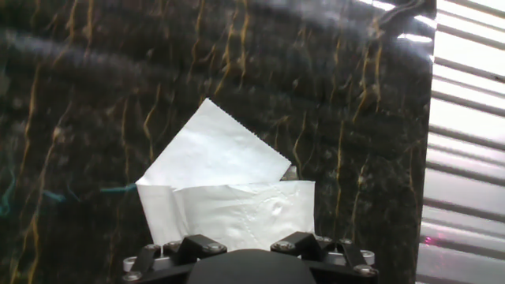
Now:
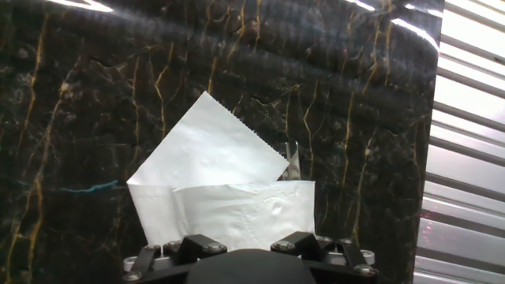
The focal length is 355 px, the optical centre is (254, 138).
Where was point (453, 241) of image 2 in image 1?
[455, 269]
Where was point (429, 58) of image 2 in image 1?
[422, 82]
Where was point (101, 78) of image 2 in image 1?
[91, 121]
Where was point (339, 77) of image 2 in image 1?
[328, 107]
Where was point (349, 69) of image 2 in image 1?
[337, 99]
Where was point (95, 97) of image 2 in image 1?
[86, 140]
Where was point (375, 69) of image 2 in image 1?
[365, 96]
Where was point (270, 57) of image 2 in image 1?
[256, 91]
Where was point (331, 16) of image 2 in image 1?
[317, 46]
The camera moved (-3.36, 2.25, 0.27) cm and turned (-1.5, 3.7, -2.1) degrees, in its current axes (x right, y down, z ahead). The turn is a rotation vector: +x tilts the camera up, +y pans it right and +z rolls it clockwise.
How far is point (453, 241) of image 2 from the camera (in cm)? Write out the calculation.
Match in image 1: (455, 269)
Lens distortion: small
With the camera's turn undone = (455, 269) rotated by (1.5, -3.7, 2.1) degrees = (420, 261)
Disparity in x = 420 - 453 = -33 px
Pixels from centre = 420 - 254 = 166 px
Depth = (focal length * move right - pixels from centre * move ahead) / disparity = (355 * (-3.36) - 166 * 0.27) / (-33) = (-1192.8 - 44.82) / (-33) = -1237.62 / (-33) = 37.5 cm
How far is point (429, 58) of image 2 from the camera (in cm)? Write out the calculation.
Match in image 1: (422, 82)
Lens distortion: small
With the camera's turn undone = (422, 82) rotated by (1.5, -3.7, 2.1) degrees = (397, 80)
Disparity in x = 397 - 429 = -32 px
Pixels from centre = 397 - 254 = 143 px
Depth = (focal length * move right - pixels from centre * move ahead) / disparity = (355 * (-3.36) - 143 * 0.27) / (-32) = (-1192.8 - 38.61) / (-32) = -1231.41 / (-32) = 38.5 cm
